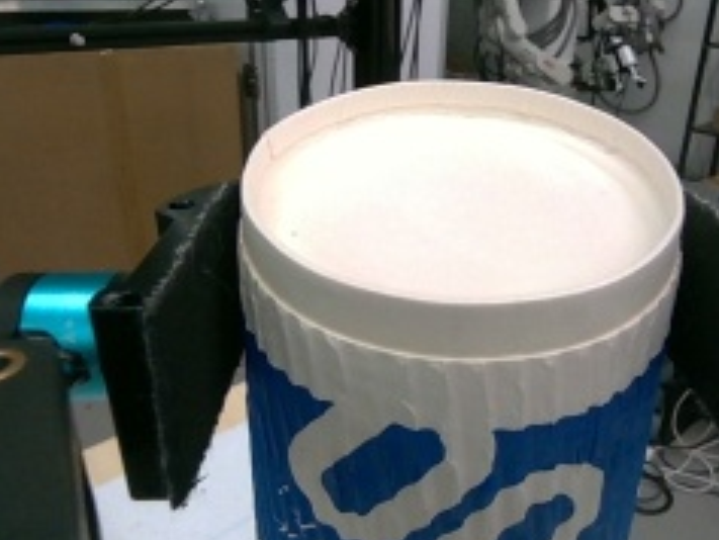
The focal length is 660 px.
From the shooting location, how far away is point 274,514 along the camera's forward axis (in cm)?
9.7

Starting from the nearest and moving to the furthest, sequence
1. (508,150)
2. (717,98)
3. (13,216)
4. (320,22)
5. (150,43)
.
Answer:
(508,150) → (150,43) → (320,22) → (13,216) → (717,98)

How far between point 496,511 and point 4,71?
1.943 metres

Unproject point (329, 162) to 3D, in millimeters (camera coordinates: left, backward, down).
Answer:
(4, -98, -16)

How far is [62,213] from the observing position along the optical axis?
1.907m

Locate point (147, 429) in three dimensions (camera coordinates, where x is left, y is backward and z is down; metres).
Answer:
(0.025, -0.078, 0.019)

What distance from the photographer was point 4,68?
170.8 cm

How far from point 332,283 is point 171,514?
2.102ft

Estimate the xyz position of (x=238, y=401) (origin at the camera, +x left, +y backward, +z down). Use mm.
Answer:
(144, -801, 158)

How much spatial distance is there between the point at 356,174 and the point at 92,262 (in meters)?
2.055

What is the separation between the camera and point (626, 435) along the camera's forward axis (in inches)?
3.37

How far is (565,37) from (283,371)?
9.852ft

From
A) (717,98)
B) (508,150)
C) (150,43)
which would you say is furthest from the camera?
(717,98)

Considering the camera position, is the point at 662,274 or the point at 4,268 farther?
the point at 4,268

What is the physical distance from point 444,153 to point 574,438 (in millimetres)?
45

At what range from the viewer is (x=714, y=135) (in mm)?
2817

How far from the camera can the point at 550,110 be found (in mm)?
105

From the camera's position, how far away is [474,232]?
0.084m

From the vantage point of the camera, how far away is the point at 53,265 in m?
1.948

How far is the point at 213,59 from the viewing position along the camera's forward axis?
1959mm

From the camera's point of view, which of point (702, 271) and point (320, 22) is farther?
point (320, 22)
